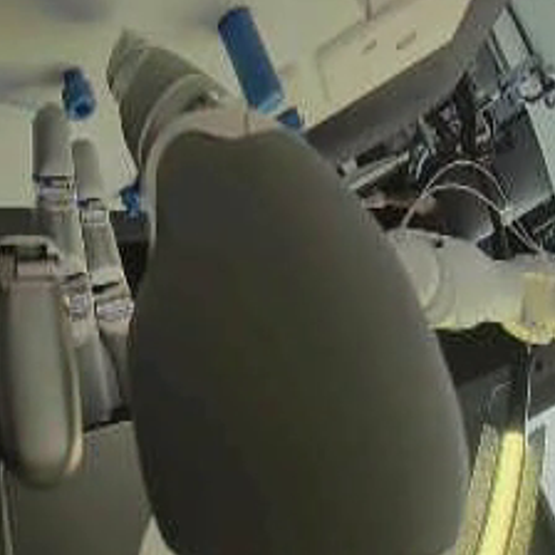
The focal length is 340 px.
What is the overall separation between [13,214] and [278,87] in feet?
0.720

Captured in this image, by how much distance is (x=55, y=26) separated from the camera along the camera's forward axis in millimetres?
88

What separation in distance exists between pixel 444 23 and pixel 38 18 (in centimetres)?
34.3

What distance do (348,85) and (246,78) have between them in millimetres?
205

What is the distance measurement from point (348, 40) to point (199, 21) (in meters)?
0.122

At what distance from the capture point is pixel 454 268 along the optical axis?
479mm

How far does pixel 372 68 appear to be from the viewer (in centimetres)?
28.6

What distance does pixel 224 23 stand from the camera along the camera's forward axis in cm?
12.8

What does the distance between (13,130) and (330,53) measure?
0.210m

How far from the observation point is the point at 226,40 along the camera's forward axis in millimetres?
129

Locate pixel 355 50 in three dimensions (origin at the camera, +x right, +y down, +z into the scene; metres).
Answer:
(0.066, -0.131, 0.230)

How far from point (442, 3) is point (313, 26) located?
0.458ft

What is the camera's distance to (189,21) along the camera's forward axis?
0.130 meters

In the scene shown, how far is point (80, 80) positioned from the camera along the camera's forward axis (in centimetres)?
10.3

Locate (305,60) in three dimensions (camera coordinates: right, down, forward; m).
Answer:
(0.026, -0.121, 0.220)

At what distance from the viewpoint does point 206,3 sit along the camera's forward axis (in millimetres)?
126

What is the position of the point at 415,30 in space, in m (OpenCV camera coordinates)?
(0.129, -0.160, 0.252)

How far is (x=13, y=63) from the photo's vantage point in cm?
8.9
